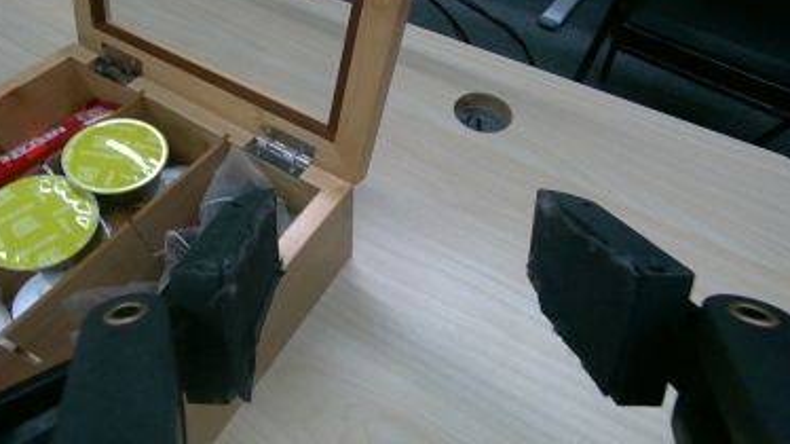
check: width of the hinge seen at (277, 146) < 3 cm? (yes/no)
Yes.
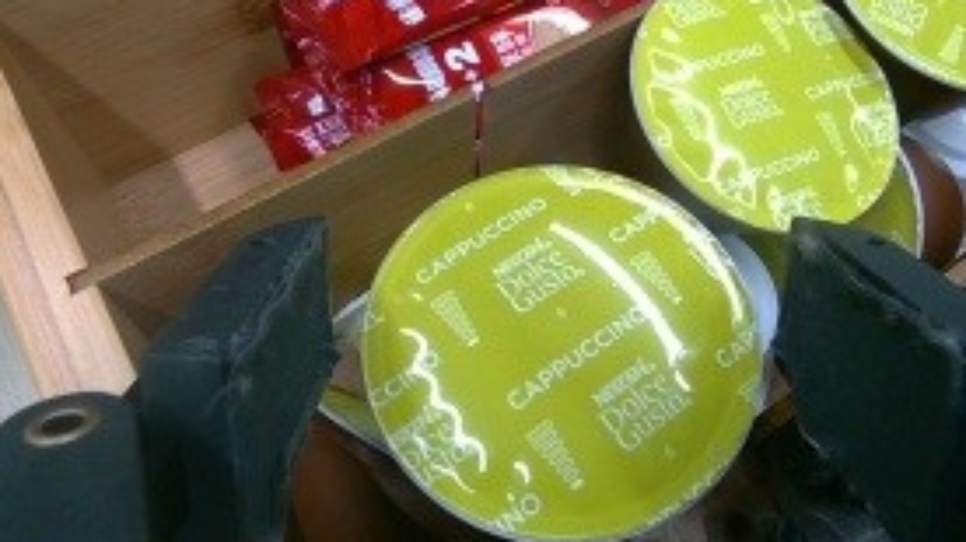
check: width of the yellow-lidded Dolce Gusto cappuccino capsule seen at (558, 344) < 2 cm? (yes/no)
No.
